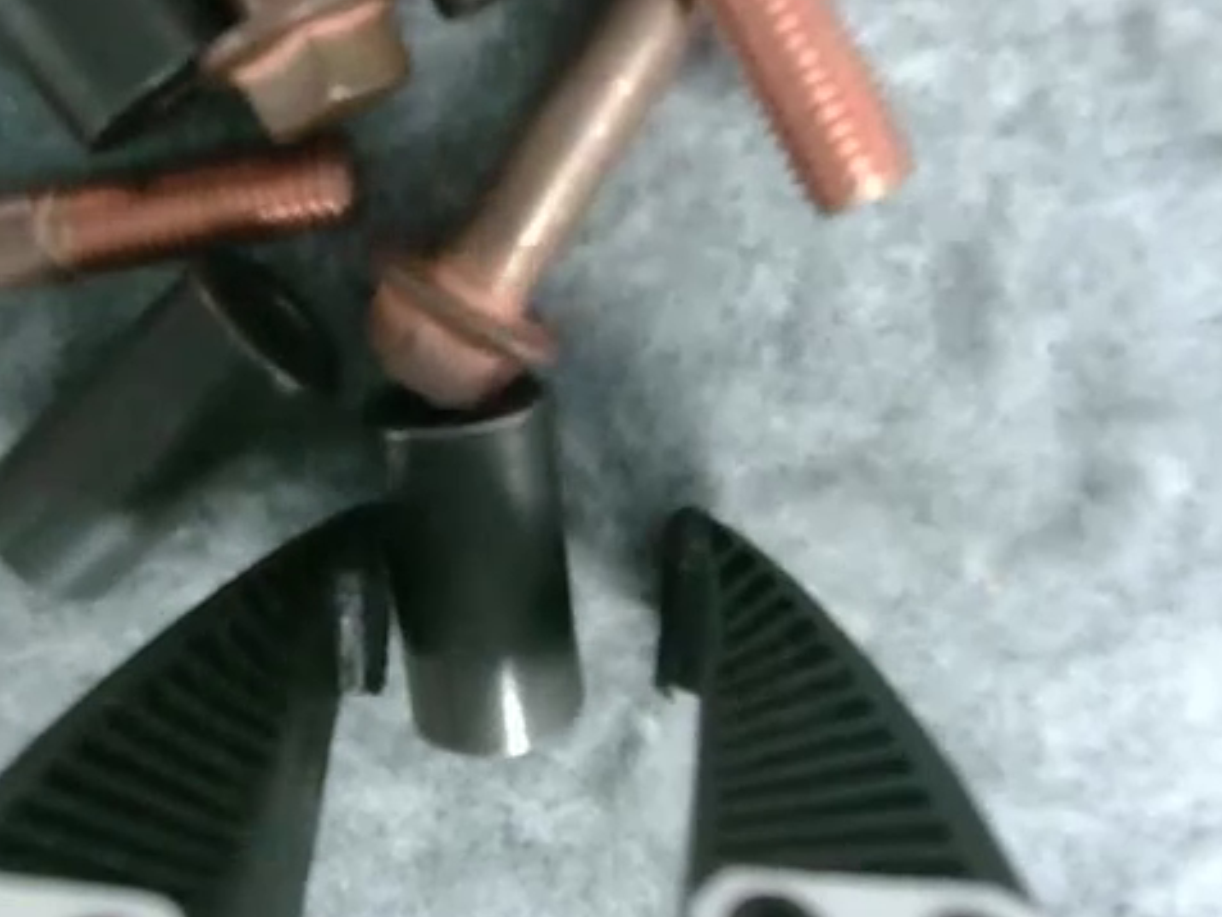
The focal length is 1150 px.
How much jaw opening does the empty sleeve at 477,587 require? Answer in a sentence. I'd put it at 1.6 cm.
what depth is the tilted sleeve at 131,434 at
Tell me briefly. About 10.0 cm.
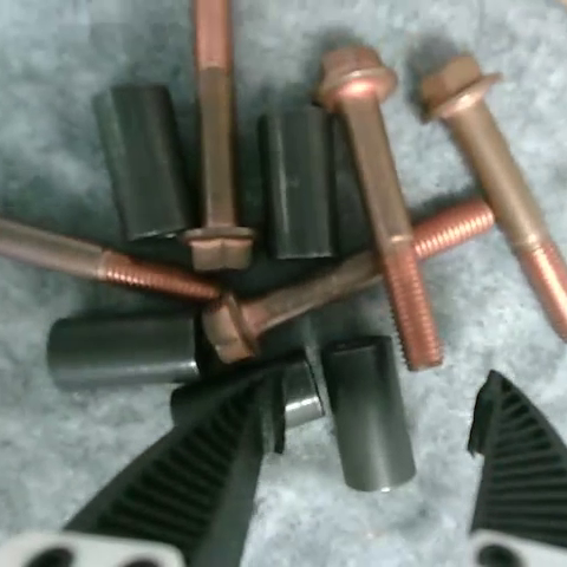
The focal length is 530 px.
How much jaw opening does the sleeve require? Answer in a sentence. I'd put it at 1.7 cm.
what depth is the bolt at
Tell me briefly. About 11.8 cm.
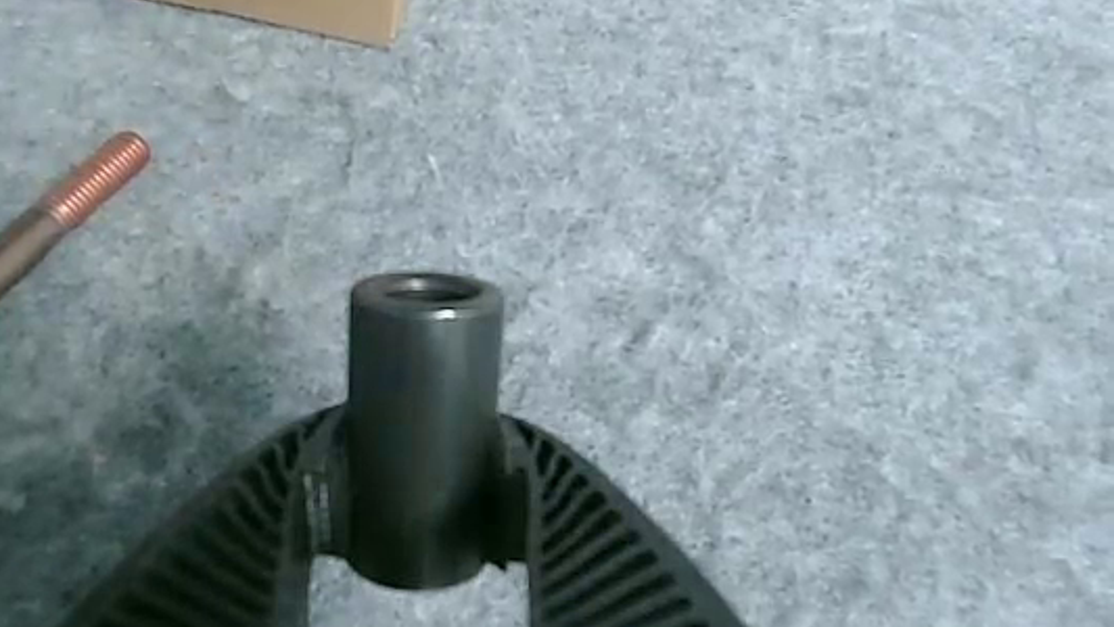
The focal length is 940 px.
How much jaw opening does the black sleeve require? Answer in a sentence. I'd put it at 1.8 cm.
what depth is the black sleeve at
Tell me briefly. About 11.0 cm.
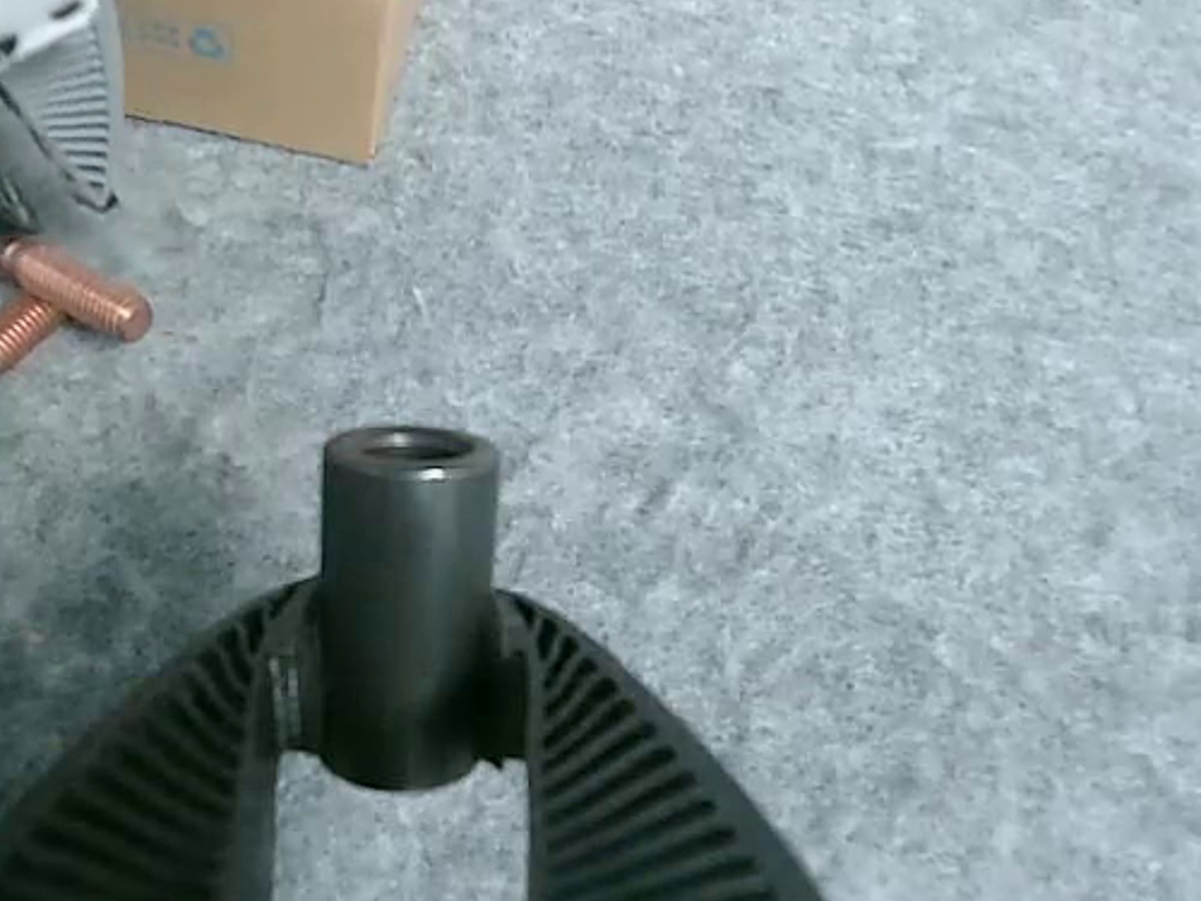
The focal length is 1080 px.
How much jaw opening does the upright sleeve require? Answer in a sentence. I'd put it at 1.8 cm.
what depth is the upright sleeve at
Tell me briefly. About 11.0 cm.
